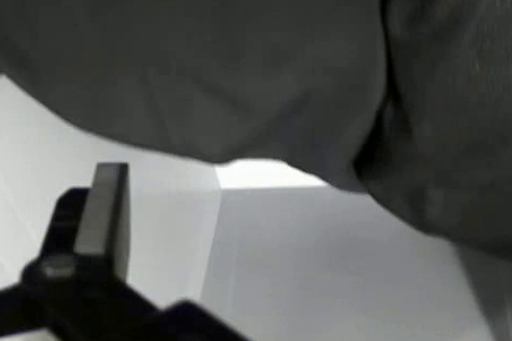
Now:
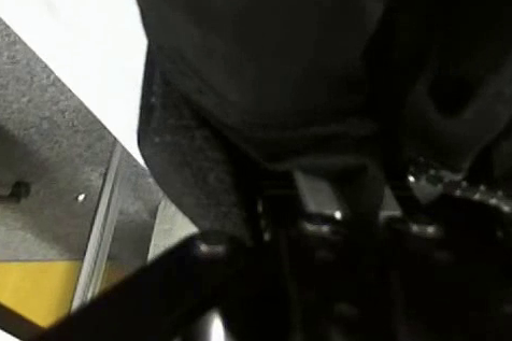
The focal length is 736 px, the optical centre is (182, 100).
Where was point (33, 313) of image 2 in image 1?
out of view
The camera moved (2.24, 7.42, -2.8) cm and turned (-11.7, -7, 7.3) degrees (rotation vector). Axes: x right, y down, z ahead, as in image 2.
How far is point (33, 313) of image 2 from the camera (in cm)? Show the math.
Same point in image 1: out of view, so can't triangulate
Estimated depth ≈ 293.6 cm
